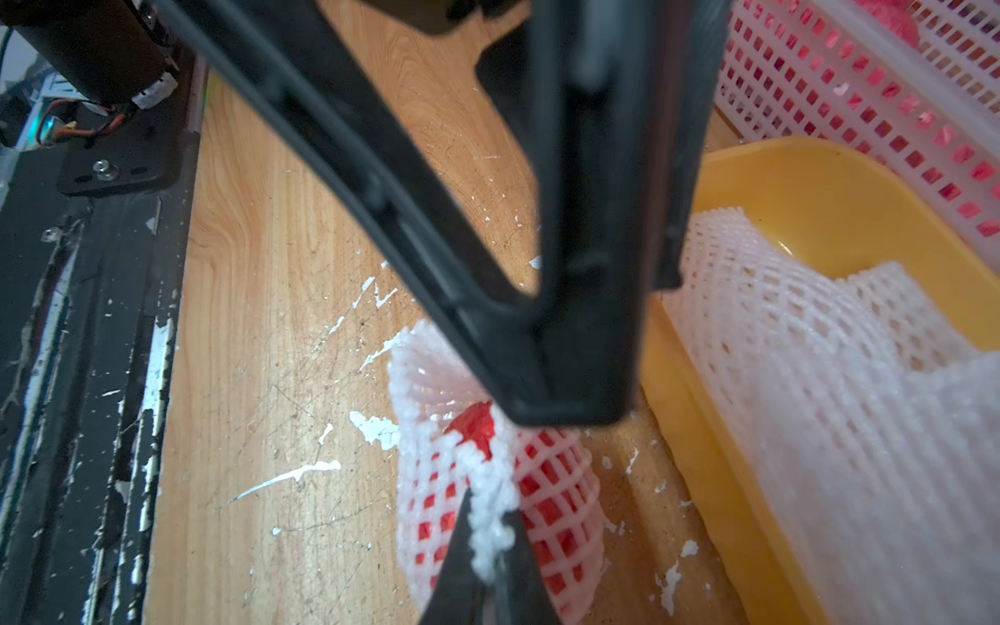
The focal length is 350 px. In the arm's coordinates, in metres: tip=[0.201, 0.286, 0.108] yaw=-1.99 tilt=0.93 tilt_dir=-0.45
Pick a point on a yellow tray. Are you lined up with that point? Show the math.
Yellow tray: pixel (811, 184)
Where the gripper would land if it went straight down: (491, 504)
Gap right in the picture ≈ 0.185 m
Gap up in the picture ≈ 0.152 m
Picture right, in the arm's axes = (cos(yaw), sin(yaw)) = (cos(-1.99), sin(-1.99)) = (-0.407, -0.913)
Picture up, in the arm's axes = (-sin(yaw), cos(yaw)) = (0.913, -0.407)
Move = gap right × picture right + gap up × picture up = 0.185 × (-0.407, -0.913) + 0.152 × (0.913, -0.407) = (0.063, -0.231) m
Goal = tip + move = (0.201, 0.286) + (0.063, -0.231) = (0.264, 0.055) m
Distance to move = √(0.063² + (-0.231)²) = 0.239 m
Lined up (within 0.02 m)? 0.239 ≥ 0.02, so no
